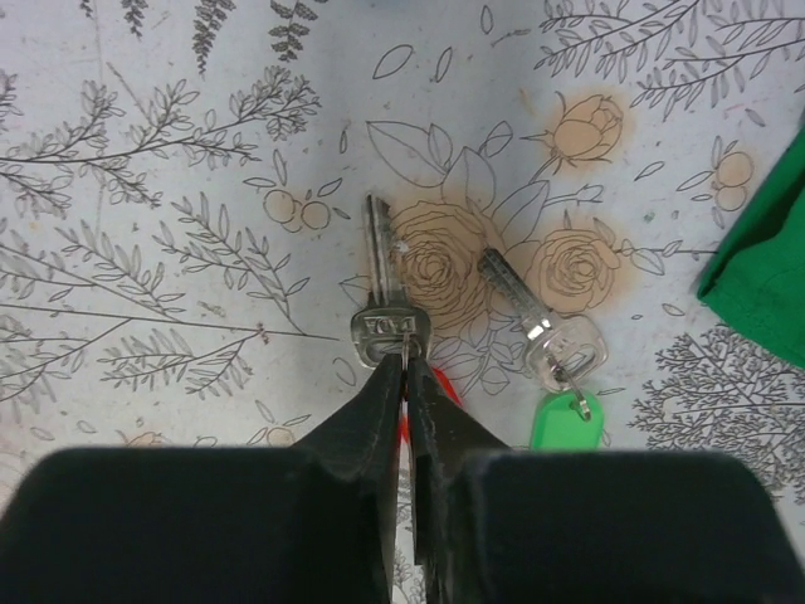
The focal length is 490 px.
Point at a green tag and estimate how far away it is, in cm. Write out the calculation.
Pixel: (565, 420)
Edge pixels: (533, 420), (604, 420)
Size in the image = 604 - 533 = 71 px
Physical size ≈ 2.2 cm
Depth = focal length × physical size / size in the image = 490 × 2.2 / 71 = 15.2 cm
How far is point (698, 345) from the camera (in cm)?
15.3
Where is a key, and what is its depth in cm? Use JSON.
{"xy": [386, 302], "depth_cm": 14.8}
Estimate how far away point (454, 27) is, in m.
0.13
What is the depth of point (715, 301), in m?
0.14
